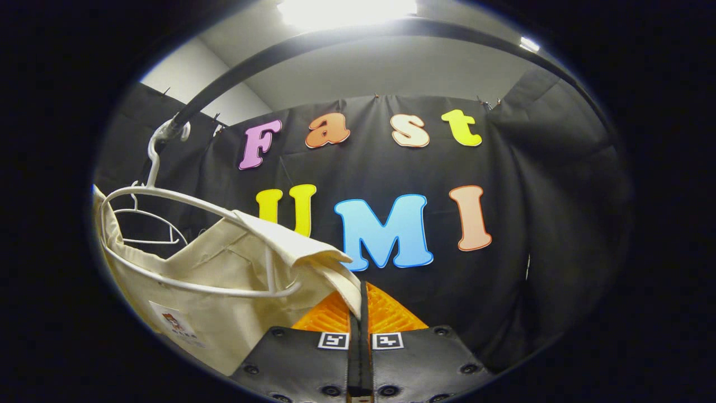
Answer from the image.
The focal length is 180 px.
point (473, 235) depth (from camera) ... 58 centimetres.
point (314, 162) depth ... 76 centimetres.
far object point (401, 77) vs point (499, 261) ... Point (401, 77).
